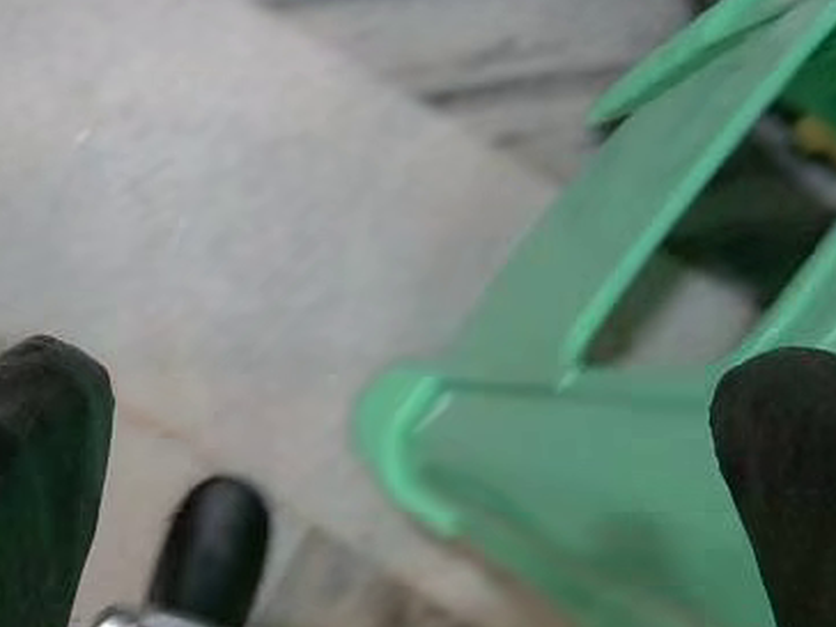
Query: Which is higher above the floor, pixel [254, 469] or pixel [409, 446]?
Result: pixel [409, 446]
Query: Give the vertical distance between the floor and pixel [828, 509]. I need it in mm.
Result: 570
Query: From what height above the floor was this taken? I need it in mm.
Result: 647
